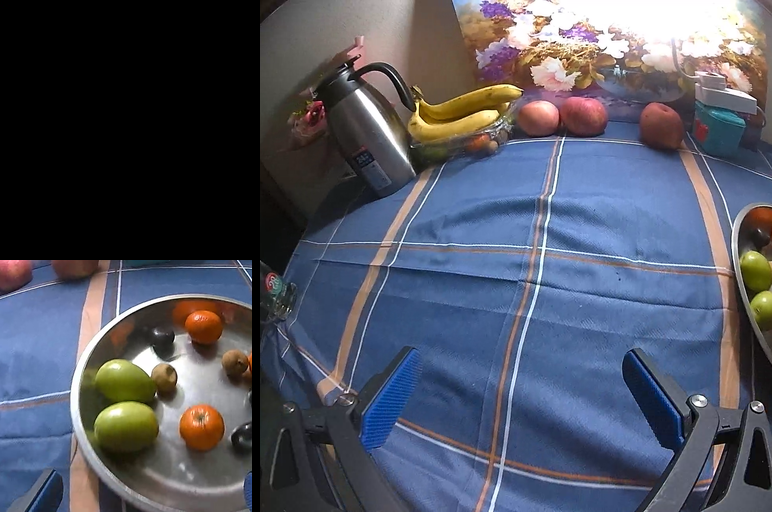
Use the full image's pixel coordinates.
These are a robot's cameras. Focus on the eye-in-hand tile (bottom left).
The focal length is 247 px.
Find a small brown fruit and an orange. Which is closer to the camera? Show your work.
Small brown fruit: pixel (234, 363), depth ≈ 22.4 cm
Orange: pixel (202, 426), depth ≈ 18.3 cm
Compare the depths: 18.3 < 22.4
Closer to the camera: orange
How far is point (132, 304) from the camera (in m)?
0.296
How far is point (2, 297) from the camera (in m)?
0.350
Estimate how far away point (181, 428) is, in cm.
19.4
